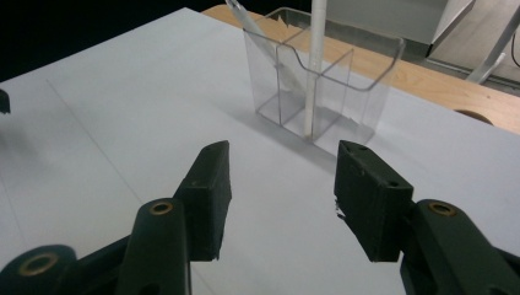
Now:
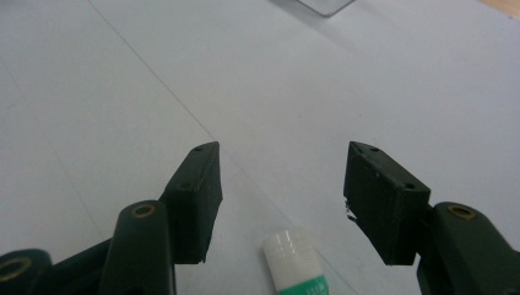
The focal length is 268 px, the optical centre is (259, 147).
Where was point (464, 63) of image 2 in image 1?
[507, 202]
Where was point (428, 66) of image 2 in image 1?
[469, 211]
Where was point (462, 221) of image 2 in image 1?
on the gripper
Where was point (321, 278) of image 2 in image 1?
out of view
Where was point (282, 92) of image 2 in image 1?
[321, 266]
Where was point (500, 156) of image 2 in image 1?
out of view
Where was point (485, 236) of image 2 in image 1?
on the gripper
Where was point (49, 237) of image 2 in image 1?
out of view
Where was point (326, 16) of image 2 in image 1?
hidden
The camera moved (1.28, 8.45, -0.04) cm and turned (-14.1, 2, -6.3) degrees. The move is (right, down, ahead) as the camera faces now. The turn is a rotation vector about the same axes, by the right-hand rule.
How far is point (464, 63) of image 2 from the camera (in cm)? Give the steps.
In image 1: (507, 202)
Lens distortion: small
Corrected for the turn = (507, 202) rotated by (14.1, -2, 6.3) degrees = (480, 159)
Parallax in y = 159 - 63 = 96 px
Pixels from centre = 159 - 147 = 12 px
Depth = (focal length * move down - pixels from centre * move ahead) / parallax = (268 * 8.45 - 12 * (-0.04)) / 96 = (2264.6 - (-0.48)) / 96 = 2265.08 / 96 = 23.6 cm
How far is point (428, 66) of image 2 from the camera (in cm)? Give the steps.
In image 1: (469, 211)
Lens distortion: small
Corrected for the turn = (469, 211) rotated by (14.1, -2, 6.3) degrees = (443, 164)
Parallax in y = 164 - 66 = 98 px
Pixels from centre = 164 - 147 = 17 px
Depth = (focal length * move down - pixels from centre * move ahead) / parallax = (268 * 8.45 - 17 * (-0.04)) / 98 = (2264.6 - (-0.68)) / 98 = 2265.28 / 98 = 23.1 cm
